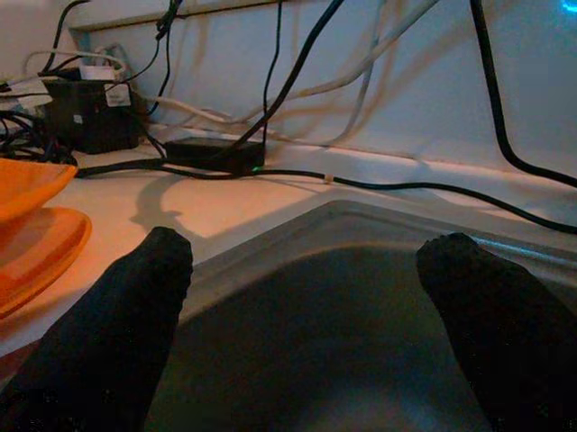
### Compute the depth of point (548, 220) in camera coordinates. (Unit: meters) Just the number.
0.287

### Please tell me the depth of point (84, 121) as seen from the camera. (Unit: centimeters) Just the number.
54.7

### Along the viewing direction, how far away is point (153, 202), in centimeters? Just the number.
34.8

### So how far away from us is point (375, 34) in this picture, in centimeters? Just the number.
35.3

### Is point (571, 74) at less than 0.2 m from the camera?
No.

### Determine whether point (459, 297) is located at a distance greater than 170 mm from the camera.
No.

